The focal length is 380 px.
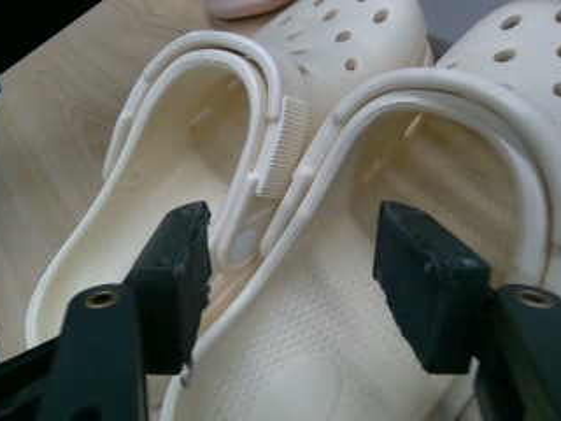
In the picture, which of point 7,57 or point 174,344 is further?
point 7,57

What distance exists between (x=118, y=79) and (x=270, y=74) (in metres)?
0.24

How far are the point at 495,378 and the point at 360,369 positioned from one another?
0.361 feet

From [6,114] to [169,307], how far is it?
38.2cm

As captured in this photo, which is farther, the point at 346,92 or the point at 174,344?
the point at 346,92

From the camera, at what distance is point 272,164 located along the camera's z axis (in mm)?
137

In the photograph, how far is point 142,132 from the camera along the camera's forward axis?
18.7cm

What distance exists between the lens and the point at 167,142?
202 millimetres

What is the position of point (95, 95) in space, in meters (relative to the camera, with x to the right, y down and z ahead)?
(-0.163, -0.101, 0.326)

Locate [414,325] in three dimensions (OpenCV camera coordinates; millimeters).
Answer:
(27, 23, 79)

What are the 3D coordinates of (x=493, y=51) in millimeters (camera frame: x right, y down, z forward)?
(85, -64, 156)

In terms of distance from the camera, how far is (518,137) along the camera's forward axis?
11.2cm

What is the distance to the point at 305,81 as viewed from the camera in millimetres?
167

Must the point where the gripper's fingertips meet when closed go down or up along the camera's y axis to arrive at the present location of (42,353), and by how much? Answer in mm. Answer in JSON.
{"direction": "down", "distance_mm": 18}

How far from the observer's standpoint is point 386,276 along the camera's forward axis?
0.09 meters

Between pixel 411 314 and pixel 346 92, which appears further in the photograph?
pixel 346 92

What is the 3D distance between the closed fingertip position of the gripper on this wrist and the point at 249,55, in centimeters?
7.6

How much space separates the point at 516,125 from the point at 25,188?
1.050ft

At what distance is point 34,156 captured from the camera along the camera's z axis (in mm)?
304

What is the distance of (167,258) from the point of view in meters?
0.08

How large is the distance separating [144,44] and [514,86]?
1.037ft

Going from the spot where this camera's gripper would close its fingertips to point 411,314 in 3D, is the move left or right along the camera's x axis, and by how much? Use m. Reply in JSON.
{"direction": "right", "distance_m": 0.024}

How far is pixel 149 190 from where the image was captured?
0.685 feet

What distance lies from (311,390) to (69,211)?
0.20 metres

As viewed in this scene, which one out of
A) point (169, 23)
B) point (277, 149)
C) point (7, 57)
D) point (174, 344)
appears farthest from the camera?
point (7, 57)

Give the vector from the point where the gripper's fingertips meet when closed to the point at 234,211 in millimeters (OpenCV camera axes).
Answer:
(-21, -8, 31)

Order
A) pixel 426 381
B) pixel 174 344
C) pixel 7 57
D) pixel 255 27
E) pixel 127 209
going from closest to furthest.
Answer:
pixel 174 344 < pixel 426 381 < pixel 127 209 < pixel 255 27 < pixel 7 57
